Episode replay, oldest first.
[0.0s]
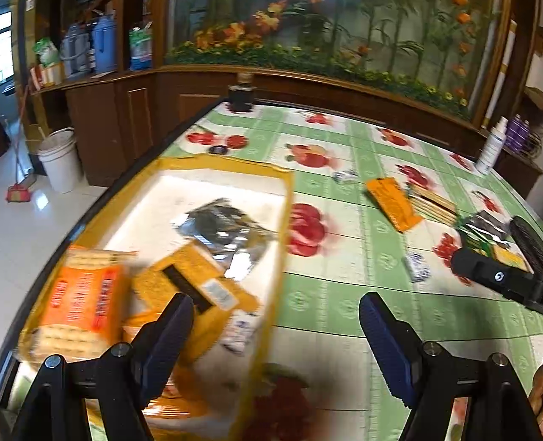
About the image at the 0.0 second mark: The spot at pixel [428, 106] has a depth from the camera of forty-four inches.
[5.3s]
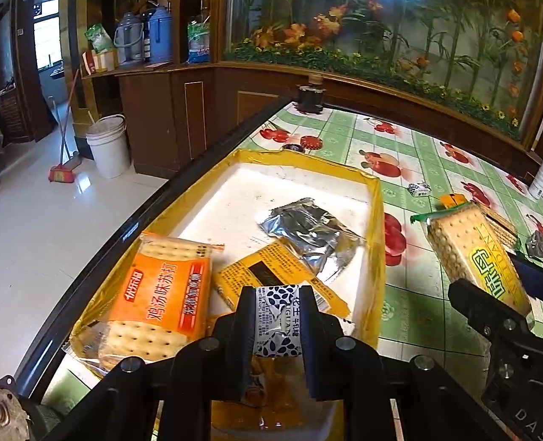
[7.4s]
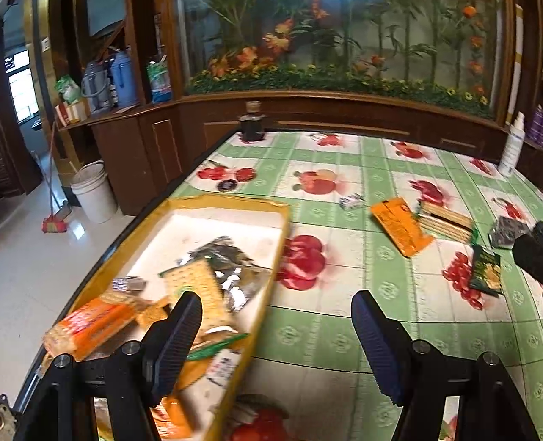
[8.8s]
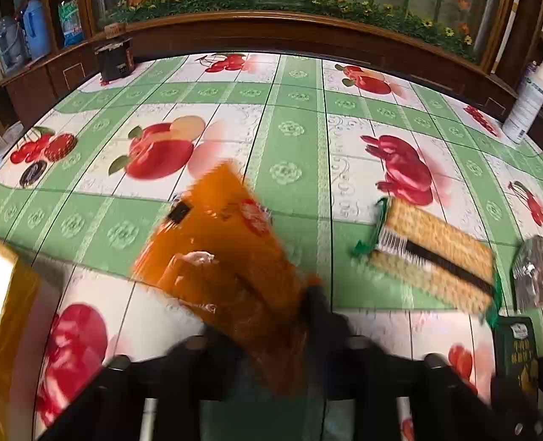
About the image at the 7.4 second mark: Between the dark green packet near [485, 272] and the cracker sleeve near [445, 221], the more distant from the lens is the cracker sleeve.
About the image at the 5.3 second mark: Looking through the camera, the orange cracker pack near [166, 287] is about six inches away.
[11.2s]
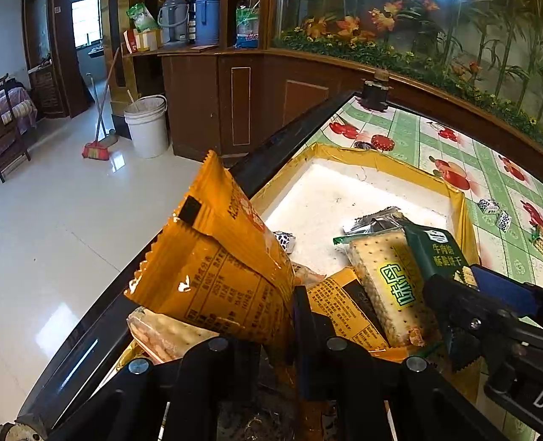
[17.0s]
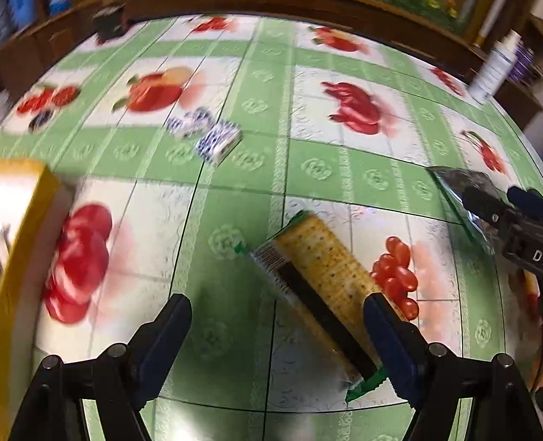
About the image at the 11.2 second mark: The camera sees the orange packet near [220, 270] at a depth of three inches.
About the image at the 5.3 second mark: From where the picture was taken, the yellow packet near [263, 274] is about eight inches away.
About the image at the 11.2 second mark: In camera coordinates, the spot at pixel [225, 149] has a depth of sixty inches.
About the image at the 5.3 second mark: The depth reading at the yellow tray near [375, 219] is nine inches.
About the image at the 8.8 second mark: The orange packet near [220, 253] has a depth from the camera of three inches.
